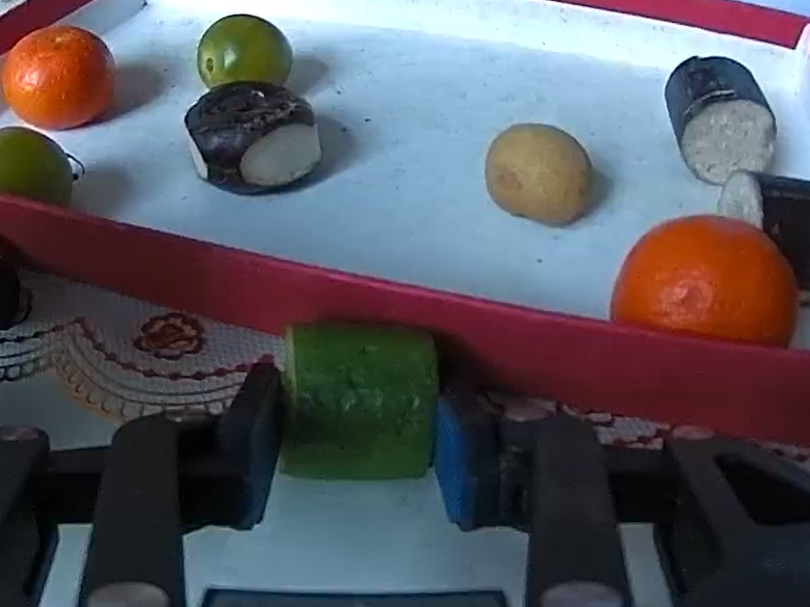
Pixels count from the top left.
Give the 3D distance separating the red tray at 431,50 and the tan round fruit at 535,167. 4.7 in
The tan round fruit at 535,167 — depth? 8.0 in
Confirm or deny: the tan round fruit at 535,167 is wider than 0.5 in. Yes
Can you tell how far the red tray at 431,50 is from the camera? 12.1 in
